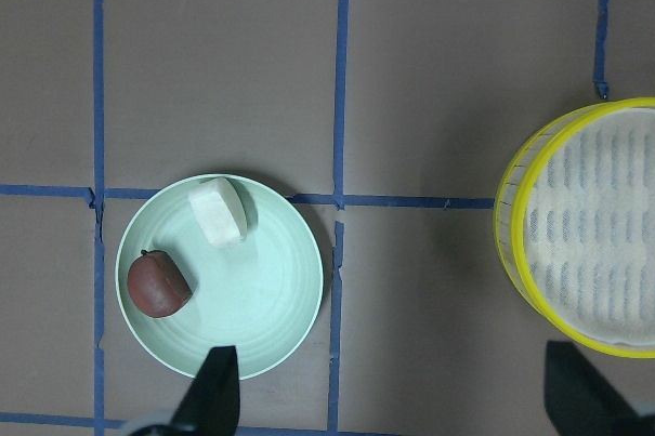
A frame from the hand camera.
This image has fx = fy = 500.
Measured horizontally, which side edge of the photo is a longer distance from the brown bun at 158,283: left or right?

right

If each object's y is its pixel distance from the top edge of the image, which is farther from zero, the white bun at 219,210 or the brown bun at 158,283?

the brown bun

